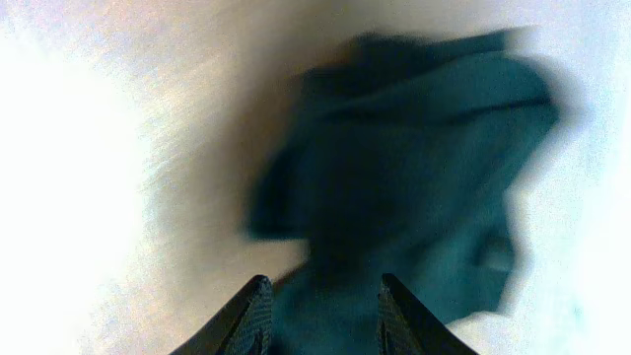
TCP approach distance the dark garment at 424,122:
9 centimetres
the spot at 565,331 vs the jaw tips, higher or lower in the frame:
lower
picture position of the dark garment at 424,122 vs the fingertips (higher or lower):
higher
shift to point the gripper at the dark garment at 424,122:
6 centimetres to the right / 3 centimetres up
